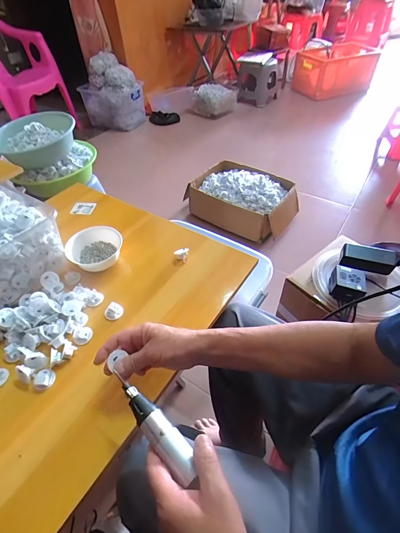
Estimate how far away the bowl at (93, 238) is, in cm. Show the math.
Opposite edges: (64, 248), (121, 248)
Actual span ≈ 12.6 cm
Span in pixels = 121 − 64 = 57 px
Focal length ≈ 300 px
Depth = focal length × actual span ÷ span in pixels = 300 × 12.6 ÷ 57 = 66.3 cm
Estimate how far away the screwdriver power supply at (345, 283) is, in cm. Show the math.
Opposite edges: (328, 283), (366, 283)
Actual span ≈ 9.6 cm
Span in pixels = 366 − 328 = 38 px
Depth = focal length × actual span ÷ span in pixels = 300 × 9.6 ÷ 38 = 75.8 cm
